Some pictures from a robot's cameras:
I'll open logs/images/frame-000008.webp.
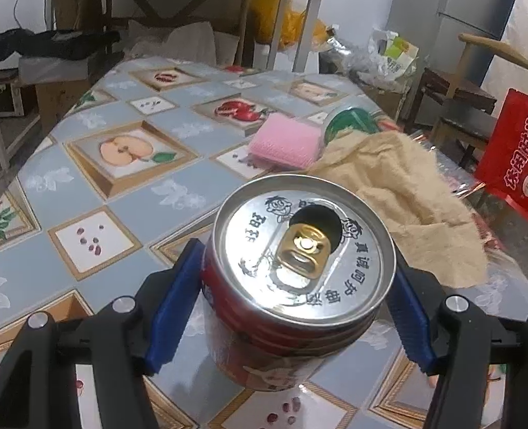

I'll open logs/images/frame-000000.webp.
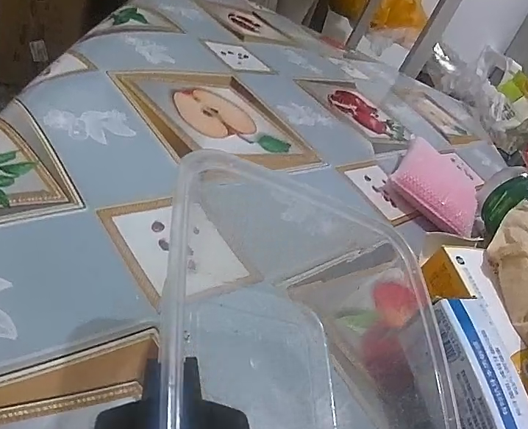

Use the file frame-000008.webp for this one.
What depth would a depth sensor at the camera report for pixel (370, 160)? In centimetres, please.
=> 28
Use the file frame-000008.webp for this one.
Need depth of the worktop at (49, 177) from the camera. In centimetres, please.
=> 29
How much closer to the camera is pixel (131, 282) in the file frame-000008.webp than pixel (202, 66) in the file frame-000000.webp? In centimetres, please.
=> 18
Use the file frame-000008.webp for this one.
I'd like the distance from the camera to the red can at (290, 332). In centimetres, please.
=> 8
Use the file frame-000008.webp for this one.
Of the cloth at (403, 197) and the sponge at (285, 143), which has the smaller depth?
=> cloth
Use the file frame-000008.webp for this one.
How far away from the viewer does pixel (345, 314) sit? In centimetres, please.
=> 8
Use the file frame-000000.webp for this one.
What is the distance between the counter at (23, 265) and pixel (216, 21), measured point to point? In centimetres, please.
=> 44
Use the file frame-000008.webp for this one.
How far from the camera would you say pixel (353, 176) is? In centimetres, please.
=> 27
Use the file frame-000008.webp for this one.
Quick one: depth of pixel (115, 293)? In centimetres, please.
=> 22
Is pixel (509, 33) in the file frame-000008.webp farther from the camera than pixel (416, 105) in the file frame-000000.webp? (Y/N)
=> Y.
